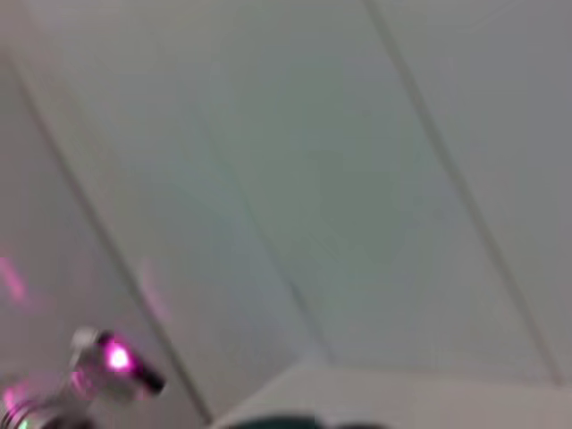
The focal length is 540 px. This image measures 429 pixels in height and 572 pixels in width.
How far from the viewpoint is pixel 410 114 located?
0.52m

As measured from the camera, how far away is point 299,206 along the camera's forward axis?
68.8 centimetres

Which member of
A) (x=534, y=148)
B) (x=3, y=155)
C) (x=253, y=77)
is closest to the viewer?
(x=534, y=148)

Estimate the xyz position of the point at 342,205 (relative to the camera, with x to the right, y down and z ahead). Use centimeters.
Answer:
(6.0, -1.3, 63.5)

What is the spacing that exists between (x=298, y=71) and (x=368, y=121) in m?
0.11

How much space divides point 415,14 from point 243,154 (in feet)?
1.08

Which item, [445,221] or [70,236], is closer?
[445,221]

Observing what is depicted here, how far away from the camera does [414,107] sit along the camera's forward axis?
514 millimetres

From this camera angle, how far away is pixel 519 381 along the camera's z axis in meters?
0.55

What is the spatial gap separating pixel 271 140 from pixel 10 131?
2.551ft

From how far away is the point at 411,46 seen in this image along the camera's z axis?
1.597ft

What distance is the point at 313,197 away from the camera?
66.6 cm

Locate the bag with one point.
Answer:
(295, 423)

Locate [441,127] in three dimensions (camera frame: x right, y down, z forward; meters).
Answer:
(0.138, -0.082, 0.502)

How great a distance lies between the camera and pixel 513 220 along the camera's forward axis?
48.5 centimetres

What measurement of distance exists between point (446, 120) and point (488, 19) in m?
0.10

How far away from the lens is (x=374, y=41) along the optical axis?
0.51 m

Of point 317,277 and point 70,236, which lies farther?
point 70,236
